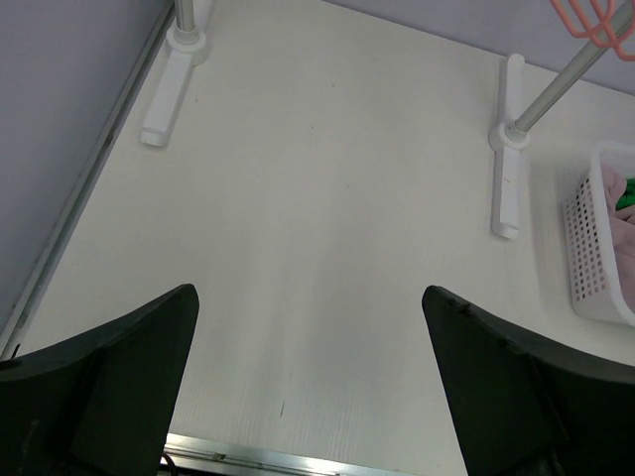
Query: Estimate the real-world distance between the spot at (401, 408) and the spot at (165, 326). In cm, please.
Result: Roughly 40.0 cm.
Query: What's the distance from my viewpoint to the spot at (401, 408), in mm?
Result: Roughly 447 mm.
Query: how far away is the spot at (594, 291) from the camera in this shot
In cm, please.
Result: Roughly 48.5 cm.
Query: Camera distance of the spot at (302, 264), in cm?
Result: Roughly 48.9 cm.
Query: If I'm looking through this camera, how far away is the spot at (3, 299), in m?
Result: Roughly 0.410 m.
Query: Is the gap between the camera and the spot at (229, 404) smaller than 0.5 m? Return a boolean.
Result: True
